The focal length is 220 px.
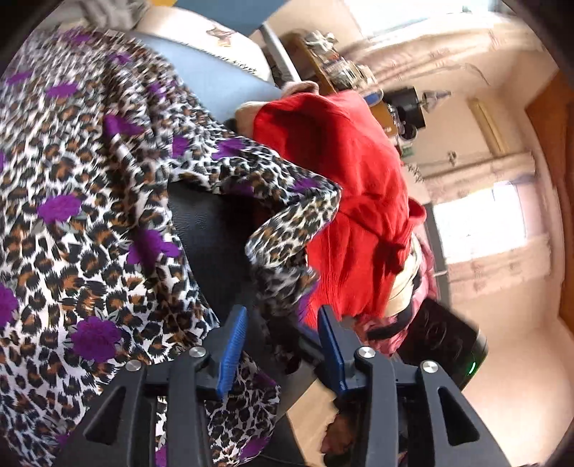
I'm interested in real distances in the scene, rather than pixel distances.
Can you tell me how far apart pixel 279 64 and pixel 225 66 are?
455 mm

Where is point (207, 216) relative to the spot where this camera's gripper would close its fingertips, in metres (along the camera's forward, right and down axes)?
(0.076, -0.075, -0.064)

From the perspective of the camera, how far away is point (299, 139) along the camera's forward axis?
11.03 inches

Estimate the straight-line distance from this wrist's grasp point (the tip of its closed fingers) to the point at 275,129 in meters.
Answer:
0.241

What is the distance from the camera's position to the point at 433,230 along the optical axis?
102.07 inches

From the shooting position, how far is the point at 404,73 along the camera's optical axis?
112.8 centimetres

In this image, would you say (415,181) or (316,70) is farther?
(415,181)

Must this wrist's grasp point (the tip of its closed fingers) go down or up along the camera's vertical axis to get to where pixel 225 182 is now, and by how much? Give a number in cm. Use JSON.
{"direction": "up", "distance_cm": 9.8}

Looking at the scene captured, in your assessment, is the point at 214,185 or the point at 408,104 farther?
the point at 408,104

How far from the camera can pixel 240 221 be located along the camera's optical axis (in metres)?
0.239

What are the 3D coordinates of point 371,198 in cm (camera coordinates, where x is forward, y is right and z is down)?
(32.2, 13.6, -7.5)

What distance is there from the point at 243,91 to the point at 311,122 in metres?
0.146

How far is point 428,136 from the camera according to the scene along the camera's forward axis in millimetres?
2373

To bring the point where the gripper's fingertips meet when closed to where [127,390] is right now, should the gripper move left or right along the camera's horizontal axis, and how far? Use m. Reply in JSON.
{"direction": "left", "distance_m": 0.053}

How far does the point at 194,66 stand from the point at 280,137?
178mm

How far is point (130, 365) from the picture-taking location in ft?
0.198

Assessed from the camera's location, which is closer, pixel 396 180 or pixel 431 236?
pixel 396 180

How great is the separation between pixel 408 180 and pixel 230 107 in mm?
3140

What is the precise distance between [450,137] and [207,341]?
3.544 metres

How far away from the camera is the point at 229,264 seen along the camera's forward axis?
216 mm

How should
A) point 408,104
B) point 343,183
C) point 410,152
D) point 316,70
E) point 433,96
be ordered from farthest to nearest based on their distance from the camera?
1. point 410,152
2. point 408,104
3. point 433,96
4. point 316,70
5. point 343,183

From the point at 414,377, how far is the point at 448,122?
11.571 feet

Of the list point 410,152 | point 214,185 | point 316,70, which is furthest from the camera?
point 410,152

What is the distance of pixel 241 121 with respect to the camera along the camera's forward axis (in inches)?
10.59

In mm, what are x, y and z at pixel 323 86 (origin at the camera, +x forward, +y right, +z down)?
(927, 206, -832)

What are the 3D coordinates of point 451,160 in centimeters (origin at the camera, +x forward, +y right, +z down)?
(229.6, 238.5, -121.4)

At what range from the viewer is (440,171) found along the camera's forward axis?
2.459 m
